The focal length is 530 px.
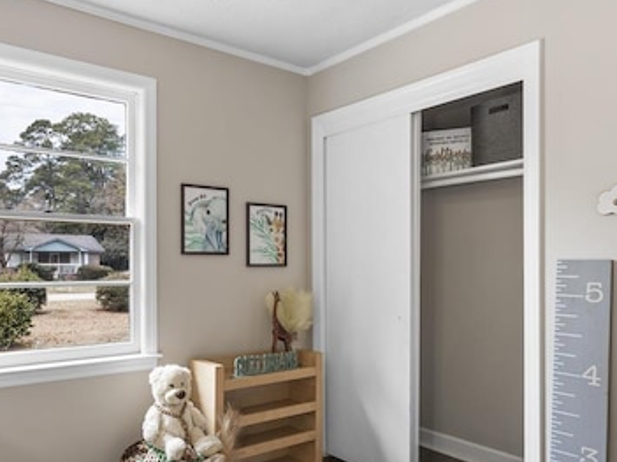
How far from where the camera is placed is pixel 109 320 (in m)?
2.61

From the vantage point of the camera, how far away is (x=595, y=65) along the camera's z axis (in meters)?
2.33

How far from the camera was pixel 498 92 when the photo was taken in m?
3.27

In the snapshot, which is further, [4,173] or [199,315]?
[199,315]

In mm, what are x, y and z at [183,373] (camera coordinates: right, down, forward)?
(-606, 689, 2420)

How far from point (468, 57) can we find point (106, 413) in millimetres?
2503

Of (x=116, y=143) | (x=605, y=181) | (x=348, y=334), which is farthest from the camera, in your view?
(x=348, y=334)

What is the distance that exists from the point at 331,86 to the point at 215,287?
146 cm

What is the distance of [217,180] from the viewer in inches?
119

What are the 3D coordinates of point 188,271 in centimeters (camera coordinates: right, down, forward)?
(-68, 23, 287)

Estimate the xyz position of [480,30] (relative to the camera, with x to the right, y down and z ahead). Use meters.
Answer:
(0.78, -0.92, 2.72)

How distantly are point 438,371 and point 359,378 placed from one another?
75 cm

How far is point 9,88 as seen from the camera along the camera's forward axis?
239 centimetres

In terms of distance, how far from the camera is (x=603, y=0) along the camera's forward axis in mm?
2332

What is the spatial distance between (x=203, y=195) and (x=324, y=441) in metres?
1.76

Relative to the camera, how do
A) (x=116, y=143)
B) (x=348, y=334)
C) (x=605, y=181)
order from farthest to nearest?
(x=348, y=334) → (x=116, y=143) → (x=605, y=181)

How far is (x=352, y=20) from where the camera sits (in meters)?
2.93

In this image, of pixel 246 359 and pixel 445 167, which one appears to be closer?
pixel 246 359

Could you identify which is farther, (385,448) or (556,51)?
(385,448)

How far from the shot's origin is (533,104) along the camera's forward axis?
2492 mm

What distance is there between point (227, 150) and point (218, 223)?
441mm

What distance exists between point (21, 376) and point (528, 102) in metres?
2.58

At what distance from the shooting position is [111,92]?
106 inches
